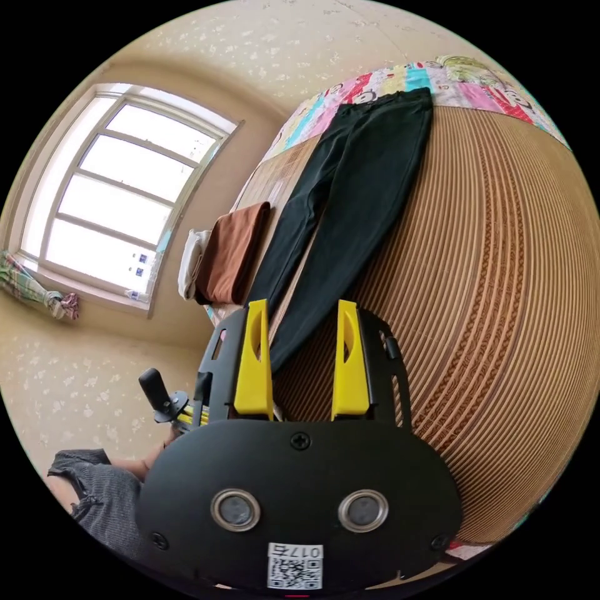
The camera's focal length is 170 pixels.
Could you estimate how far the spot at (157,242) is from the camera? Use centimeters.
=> 141.6 cm.
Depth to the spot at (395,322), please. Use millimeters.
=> 258 mm.
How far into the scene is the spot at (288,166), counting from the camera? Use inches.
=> 27.5 in.
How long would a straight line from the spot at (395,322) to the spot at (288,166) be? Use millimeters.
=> 867 mm.
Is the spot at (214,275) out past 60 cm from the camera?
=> Yes.
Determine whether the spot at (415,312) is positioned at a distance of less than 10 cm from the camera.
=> No.
